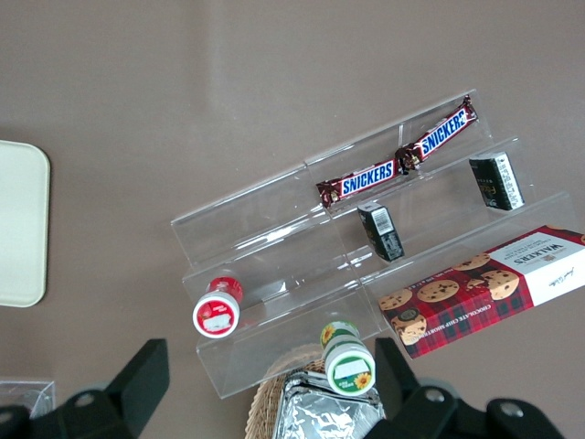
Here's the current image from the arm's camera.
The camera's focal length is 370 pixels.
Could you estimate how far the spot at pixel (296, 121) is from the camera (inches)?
It's roughly 22 inches from the lens.

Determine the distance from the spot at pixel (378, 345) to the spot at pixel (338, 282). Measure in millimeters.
Close to 443 millimeters.

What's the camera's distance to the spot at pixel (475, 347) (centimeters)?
Depth: 62 centimeters.

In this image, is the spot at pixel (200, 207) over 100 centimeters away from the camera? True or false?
False.

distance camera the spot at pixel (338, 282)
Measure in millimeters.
It's roughly 568 millimeters from the lens.

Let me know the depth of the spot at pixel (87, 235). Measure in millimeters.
564 millimeters.

